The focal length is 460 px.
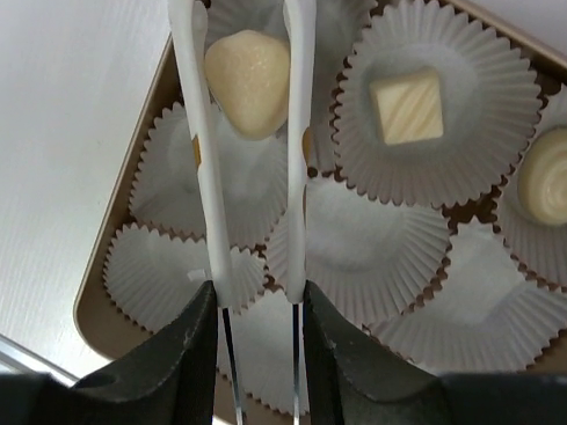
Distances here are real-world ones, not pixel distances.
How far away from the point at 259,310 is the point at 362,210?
0.238 ft

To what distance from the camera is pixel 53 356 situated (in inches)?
10.86

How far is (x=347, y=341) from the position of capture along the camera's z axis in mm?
96

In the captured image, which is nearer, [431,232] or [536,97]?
[536,97]

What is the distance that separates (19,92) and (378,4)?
173 mm

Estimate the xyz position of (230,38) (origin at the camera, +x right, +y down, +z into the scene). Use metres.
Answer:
(-0.017, -0.054, 0.142)

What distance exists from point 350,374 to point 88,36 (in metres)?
0.195

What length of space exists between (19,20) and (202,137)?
14.8 cm

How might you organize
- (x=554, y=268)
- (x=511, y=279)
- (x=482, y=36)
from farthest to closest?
(x=511, y=279) > (x=554, y=268) > (x=482, y=36)

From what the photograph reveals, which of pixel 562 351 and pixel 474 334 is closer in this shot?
pixel 562 351

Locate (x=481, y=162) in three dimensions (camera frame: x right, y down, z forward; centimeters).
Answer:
(7.4, -1.8, 17.1)

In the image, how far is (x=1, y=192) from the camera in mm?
240

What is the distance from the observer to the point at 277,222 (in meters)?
0.189

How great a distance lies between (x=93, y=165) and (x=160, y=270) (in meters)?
0.063

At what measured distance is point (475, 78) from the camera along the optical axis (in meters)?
0.166

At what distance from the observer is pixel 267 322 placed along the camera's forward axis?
22.8 cm

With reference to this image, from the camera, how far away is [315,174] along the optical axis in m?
0.182

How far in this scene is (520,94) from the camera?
0.160m

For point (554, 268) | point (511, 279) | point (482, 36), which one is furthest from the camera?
point (511, 279)

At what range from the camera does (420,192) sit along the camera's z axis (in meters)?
0.177

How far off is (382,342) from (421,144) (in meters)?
0.088

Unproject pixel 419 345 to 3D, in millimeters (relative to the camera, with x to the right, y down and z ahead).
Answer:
(60, 59, 200)

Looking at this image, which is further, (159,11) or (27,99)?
(27,99)
